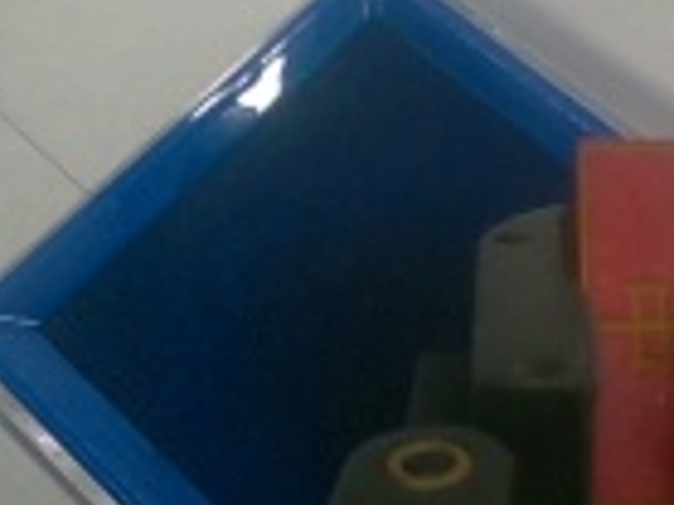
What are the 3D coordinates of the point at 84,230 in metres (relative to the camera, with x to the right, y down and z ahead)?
(-0.034, -0.003, 0.155)

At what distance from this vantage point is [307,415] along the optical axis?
0.14 m

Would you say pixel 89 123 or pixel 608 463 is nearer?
pixel 608 463

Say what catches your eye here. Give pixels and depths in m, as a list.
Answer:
- open blue box [235,240]: 0.152 m

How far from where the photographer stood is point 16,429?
164 mm

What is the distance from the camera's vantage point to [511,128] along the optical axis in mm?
152

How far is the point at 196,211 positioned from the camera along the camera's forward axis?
155 millimetres

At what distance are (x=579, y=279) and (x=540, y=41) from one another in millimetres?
93

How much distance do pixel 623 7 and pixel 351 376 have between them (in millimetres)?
81

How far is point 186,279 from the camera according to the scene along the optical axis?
151mm

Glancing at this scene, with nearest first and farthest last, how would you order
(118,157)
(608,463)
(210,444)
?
(608,463)
(210,444)
(118,157)

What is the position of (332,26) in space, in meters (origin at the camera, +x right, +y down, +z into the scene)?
(0.000, -0.034, 0.162)

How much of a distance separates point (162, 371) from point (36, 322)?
19 mm

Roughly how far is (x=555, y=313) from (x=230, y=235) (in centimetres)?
7.5

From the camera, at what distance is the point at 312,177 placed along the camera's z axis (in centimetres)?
15.4

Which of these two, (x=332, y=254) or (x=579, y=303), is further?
(x=332, y=254)

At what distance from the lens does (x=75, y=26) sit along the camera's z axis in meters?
0.19

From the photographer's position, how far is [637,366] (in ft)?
0.28
